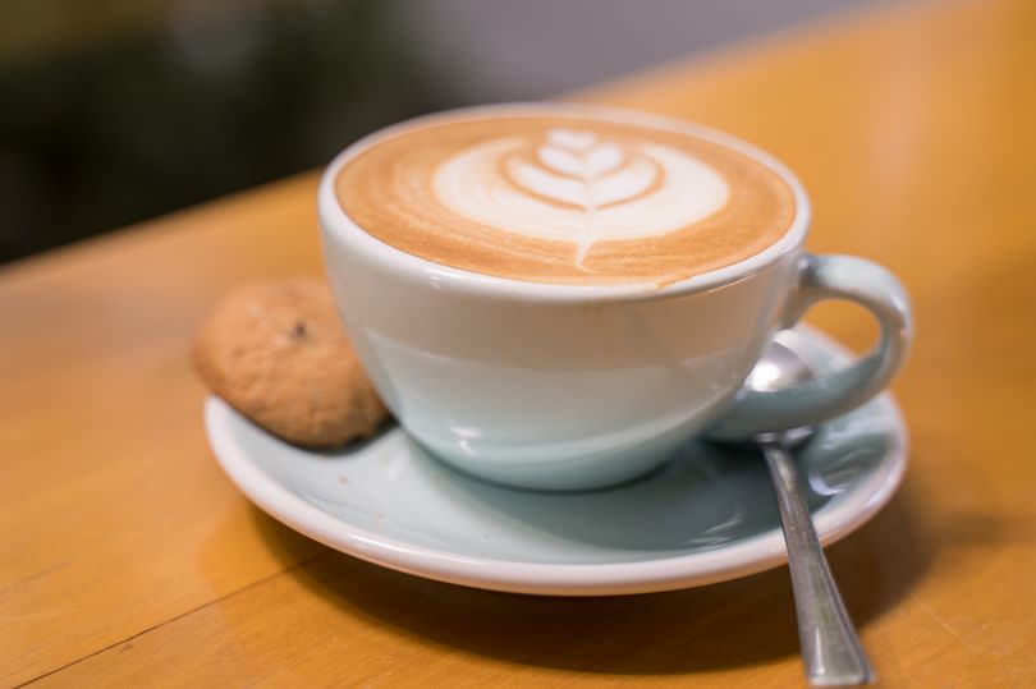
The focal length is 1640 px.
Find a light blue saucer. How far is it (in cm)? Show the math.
Location: (568, 528)
Endpoints: (261, 508), (895, 487)
Apparent size = √((895 − 261)² + (508 − 487)²) = 634 px
True size ≈ 13.8 cm
Distance = focal length × true size ÷ apparent size = 1640 × 13.8 ÷ 634 = 35.7 cm
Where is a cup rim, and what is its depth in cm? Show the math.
Location: (551, 290)
Endpoints: (321, 217), (808, 217)
Apparent size = 808 − 321 = 487 px
True size ≈ 9.8 cm
Distance = focal length × true size ÷ apparent size = 1640 × 9.8 ÷ 487 = 33.0 cm
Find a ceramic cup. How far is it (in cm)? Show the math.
Location: (594, 347)
Endpoints: (358, 347), (906, 347)
Apparent size = 906 − 358 = 548 px
True size ≈ 11.3 cm
Distance = focal length × true size ÷ apparent size = 1640 × 11.3 ÷ 548 = 33.8 cm
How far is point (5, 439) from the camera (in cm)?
39.2
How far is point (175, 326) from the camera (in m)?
0.452
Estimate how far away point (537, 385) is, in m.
0.329
